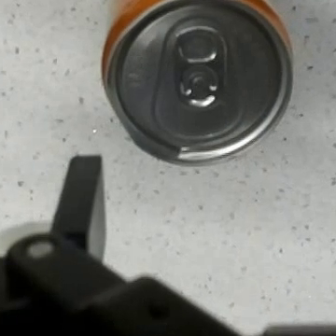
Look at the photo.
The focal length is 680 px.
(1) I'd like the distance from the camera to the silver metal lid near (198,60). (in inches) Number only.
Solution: 7.5
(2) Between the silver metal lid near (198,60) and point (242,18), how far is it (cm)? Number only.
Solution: 1.7
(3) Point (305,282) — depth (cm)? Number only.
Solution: 36.5
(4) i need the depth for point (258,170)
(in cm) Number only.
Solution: 33.1
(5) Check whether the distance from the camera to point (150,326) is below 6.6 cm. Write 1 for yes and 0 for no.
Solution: 0
